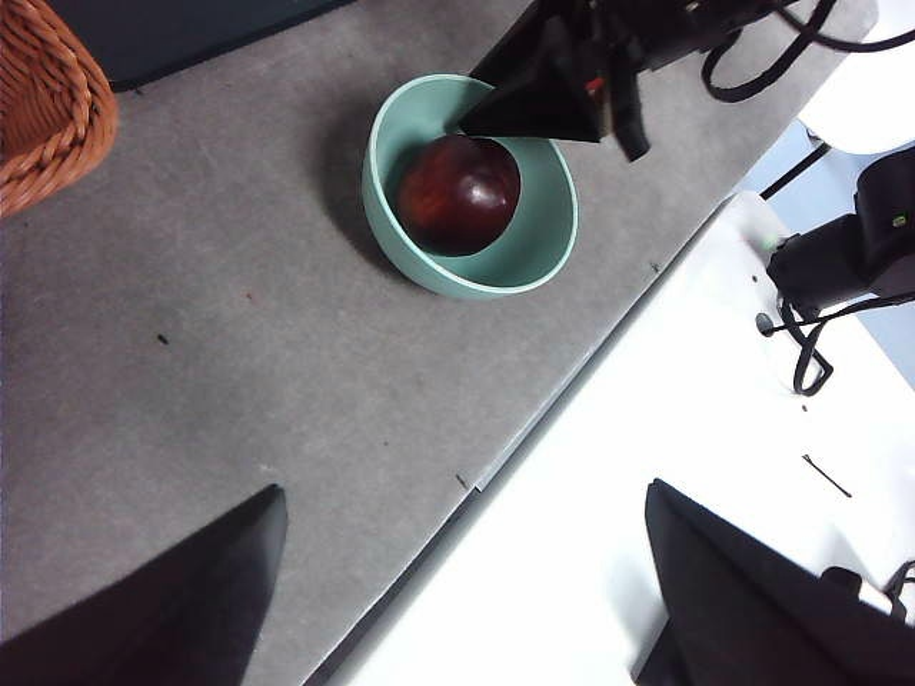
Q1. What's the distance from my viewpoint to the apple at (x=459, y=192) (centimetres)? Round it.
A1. around 32 centimeters

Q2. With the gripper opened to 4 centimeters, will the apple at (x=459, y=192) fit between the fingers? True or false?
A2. false

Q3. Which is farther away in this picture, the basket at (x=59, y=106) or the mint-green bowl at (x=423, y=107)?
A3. the mint-green bowl

